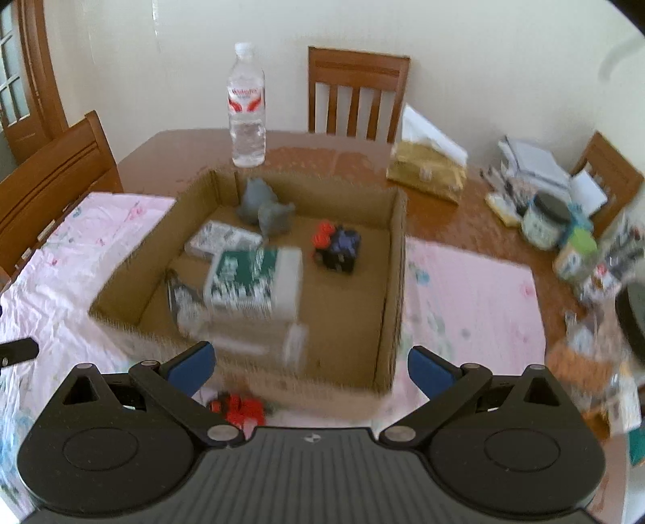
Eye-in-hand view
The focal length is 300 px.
In this picture, how far from the camera is point (296,79), in cm? No need to be exact. Answer: about 105 centimeters
I need to know which of point (376,150) and point (555,163) is farther from the camera. Answer: point (555,163)
which of point (247,190) and point (301,321) does the camera see from farther away Answer: point (247,190)
